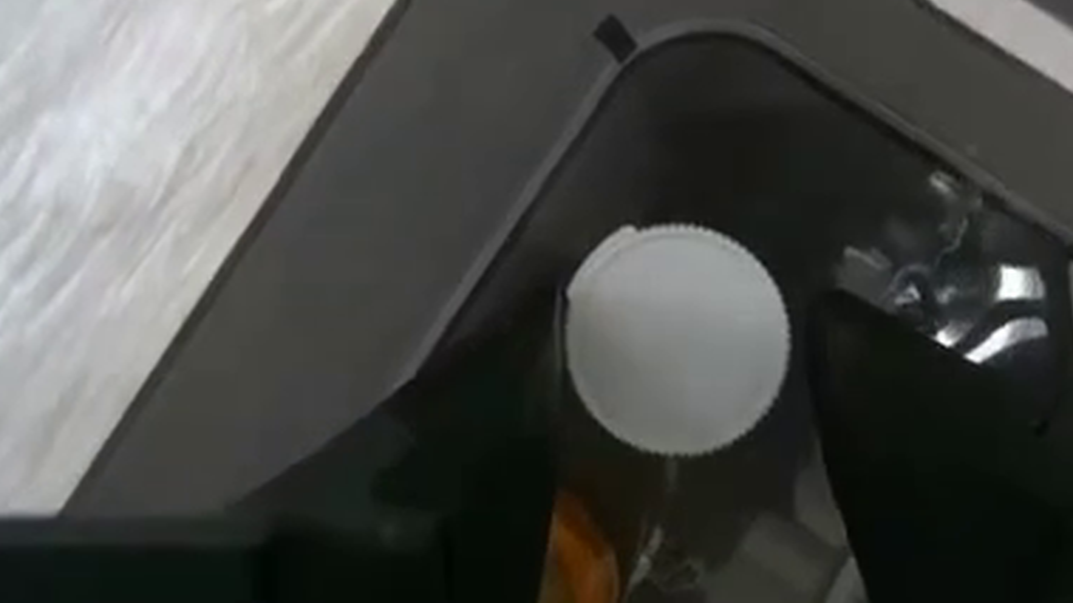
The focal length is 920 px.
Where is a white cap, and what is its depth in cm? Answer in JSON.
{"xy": [675, 312], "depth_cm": 10.2}
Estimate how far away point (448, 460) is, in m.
0.065
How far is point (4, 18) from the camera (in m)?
0.186
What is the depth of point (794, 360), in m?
0.161
